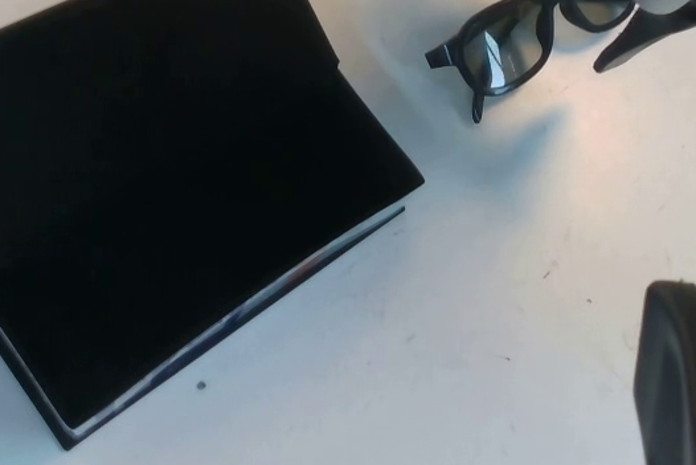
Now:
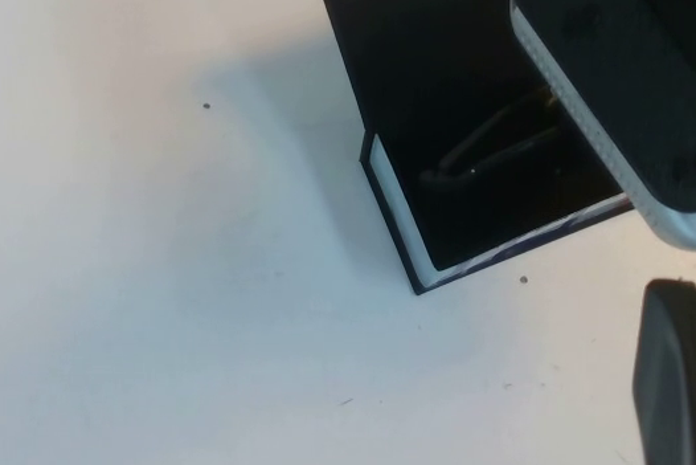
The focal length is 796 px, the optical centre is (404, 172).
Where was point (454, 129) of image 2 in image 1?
[65, 250]
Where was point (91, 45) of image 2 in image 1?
out of view
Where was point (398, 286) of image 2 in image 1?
[43, 447]
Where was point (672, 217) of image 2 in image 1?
moved
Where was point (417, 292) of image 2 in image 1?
[66, 447]
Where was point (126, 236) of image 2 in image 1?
out of view
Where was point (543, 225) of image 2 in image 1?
[195, 335]
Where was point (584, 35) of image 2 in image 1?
moved
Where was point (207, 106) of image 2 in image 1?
out of view
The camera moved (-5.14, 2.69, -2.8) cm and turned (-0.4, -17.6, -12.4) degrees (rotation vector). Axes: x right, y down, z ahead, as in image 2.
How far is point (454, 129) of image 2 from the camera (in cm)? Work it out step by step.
Same point in image 1: (65, 250)
Lens distortion: small
With the camera's turn undone = (65, 250) rotated by (0.4, 17.6, 12.4) degrees = (319, 195)
Parallax in x = 319 - 454 = -135 px
Pixels from centre = 319 - 404 = -85 px
Depth = (focal length · move right - pixels from centre · move ahead) / parallax = (796 · (-5.14) - (-85) · (-2.8)) / (-135) = (-4091.44 - 238) / (-135) = -4329.44 / (-135) = 32.1 cm
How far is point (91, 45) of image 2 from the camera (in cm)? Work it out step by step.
Same point in image 1: out of view, so can't triangulate
Estimated depth ≈ 37.6 cm
